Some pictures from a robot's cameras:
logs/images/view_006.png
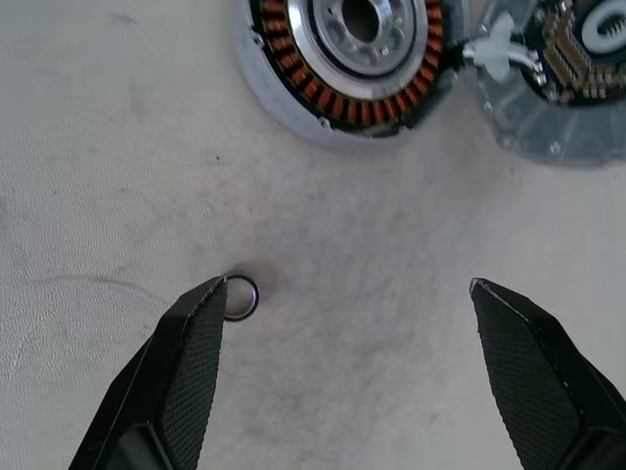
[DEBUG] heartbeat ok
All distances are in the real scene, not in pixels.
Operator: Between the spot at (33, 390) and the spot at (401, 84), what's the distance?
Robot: 164 millimeters
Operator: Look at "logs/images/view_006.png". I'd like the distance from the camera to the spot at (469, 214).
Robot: 181 millimeters
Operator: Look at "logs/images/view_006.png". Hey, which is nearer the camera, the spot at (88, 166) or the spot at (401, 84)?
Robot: the spot at (88, 166)
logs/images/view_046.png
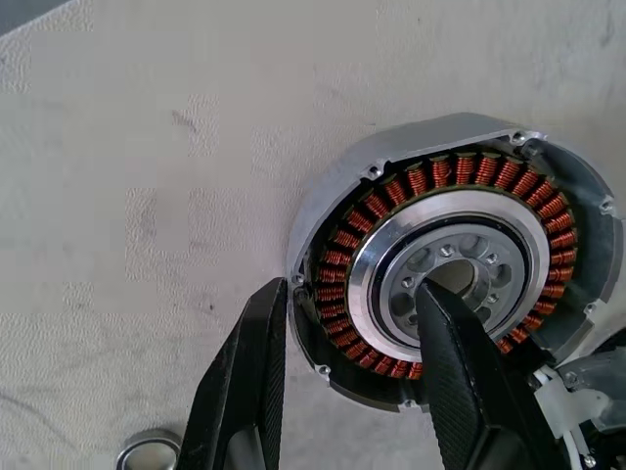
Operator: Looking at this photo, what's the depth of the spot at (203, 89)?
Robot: 104 millimeters
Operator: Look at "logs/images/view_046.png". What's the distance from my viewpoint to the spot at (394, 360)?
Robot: 117 millimeters
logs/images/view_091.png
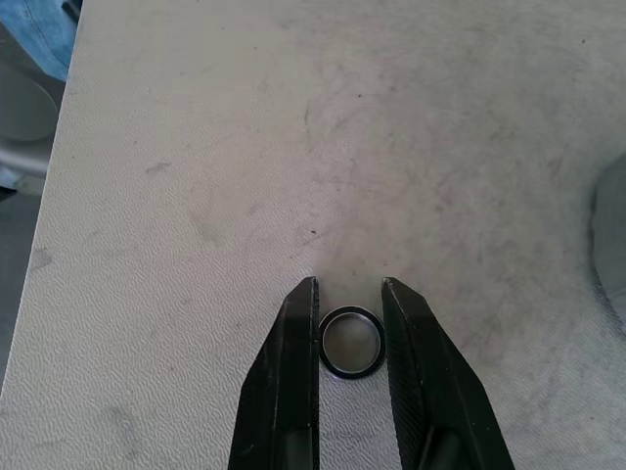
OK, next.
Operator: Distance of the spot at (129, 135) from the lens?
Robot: 120 millimeters
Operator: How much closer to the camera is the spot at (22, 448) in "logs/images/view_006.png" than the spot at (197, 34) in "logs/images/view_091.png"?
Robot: 24 millimeters
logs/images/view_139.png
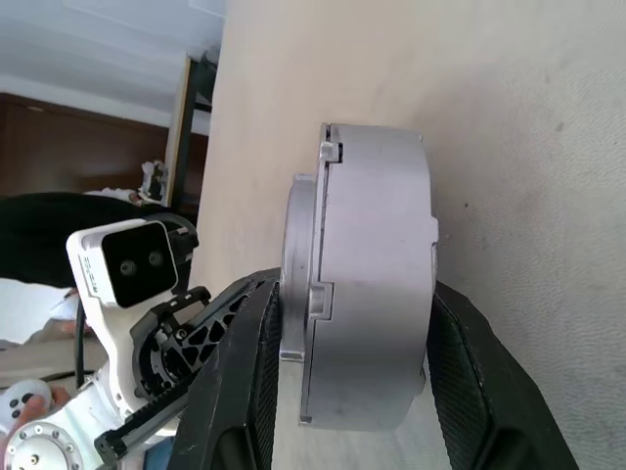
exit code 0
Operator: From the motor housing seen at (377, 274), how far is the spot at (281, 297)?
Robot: 23 millimeters
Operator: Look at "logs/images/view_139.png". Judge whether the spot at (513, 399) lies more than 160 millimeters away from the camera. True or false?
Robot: false
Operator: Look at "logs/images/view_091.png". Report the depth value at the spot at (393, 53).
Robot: 136 millimeters
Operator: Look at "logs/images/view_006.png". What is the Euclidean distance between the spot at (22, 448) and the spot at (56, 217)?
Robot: 69 millimeters
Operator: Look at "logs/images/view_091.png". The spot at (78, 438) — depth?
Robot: 87 millimeters
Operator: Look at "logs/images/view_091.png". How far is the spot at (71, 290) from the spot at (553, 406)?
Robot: 124 millimeters
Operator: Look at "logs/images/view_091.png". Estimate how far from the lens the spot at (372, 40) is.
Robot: 138 millimeters
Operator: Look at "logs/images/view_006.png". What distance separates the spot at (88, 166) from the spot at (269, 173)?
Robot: 59 millimeters
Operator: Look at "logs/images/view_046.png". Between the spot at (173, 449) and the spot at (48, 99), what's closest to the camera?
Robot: the spot at (48, 99)
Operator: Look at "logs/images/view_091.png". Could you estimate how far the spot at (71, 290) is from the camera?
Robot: 100 millimeters
